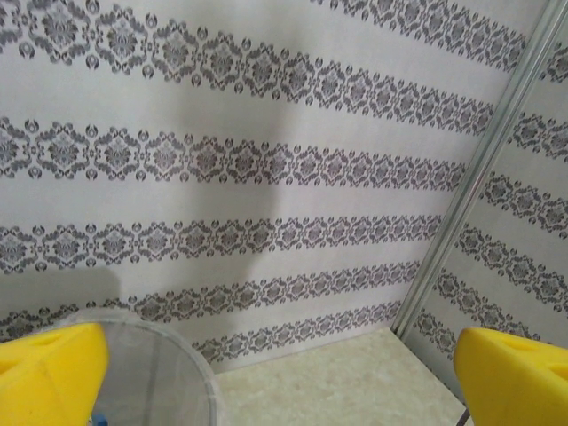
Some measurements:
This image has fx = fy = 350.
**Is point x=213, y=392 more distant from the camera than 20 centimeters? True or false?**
true

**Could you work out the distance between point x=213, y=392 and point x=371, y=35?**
54 centimeters

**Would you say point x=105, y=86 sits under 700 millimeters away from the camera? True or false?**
true

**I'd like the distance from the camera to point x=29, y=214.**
43 centimeters

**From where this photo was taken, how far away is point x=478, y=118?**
74 centimeters

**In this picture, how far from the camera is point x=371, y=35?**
53 centimeters

